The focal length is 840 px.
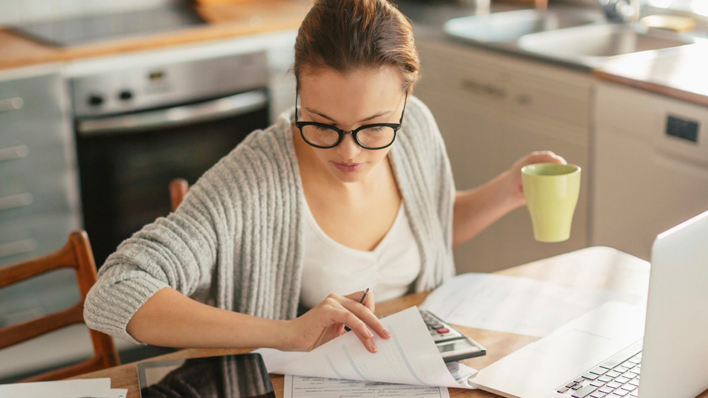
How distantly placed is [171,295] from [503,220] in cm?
167

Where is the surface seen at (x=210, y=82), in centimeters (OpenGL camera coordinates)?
(-48, 39, -282)

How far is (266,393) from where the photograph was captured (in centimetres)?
114

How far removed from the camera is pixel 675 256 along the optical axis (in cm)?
96

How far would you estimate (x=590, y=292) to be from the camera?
1442mm

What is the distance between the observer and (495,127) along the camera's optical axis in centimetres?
267

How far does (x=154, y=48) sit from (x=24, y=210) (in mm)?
661

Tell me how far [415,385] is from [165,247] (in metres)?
0.44

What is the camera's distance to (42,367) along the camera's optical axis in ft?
8.96

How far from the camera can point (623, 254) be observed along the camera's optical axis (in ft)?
5.24

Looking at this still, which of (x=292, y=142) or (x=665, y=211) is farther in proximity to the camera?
(x=665, y=211)

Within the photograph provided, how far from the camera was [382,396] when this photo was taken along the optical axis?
1.13m

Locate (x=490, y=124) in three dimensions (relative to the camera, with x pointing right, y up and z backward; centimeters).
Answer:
(44, 24, -269)

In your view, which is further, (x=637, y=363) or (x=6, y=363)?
(x=6, y=363)

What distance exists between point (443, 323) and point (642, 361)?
37cm

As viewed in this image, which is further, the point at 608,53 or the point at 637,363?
the point at 608,53

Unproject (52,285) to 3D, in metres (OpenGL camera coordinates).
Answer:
(-1.00, -0.29, -2.76)

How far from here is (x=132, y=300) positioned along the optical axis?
123 cm

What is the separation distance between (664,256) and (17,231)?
7.24 feet

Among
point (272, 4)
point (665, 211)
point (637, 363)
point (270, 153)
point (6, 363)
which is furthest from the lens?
point (272, 4)

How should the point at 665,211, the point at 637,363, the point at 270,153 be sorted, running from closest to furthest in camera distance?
the point at 637,363 → the point at 270,153 → the point at 665,211

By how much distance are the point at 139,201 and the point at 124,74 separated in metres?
0.44

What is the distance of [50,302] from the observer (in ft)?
9.11
